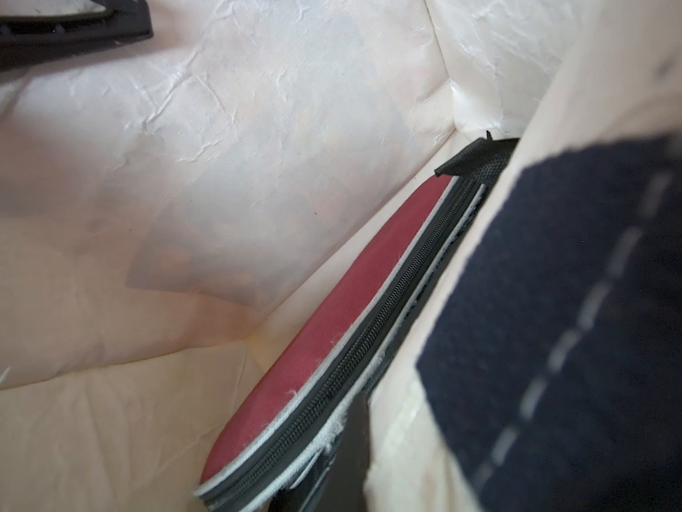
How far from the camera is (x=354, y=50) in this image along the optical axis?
0.212 m

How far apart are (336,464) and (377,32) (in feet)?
0.823

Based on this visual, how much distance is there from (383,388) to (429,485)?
0.025 meters

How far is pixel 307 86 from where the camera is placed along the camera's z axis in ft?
0.692

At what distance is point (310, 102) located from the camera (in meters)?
0.218

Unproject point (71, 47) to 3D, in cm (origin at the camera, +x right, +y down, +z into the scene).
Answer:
(-10.9, -7.9, 12.5)

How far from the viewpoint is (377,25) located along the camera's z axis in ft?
0.687

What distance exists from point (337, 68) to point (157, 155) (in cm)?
13.5

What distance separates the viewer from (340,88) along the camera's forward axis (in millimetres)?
224

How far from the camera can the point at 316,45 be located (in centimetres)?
19.8

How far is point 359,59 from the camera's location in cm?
21.7

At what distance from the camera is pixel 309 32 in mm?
191

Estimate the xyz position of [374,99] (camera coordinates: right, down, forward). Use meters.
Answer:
(0.030, -0.125, 0.241)

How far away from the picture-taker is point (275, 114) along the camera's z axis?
0.686ft

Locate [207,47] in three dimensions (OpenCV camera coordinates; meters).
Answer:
(-0.073, -0.108, 0.163)
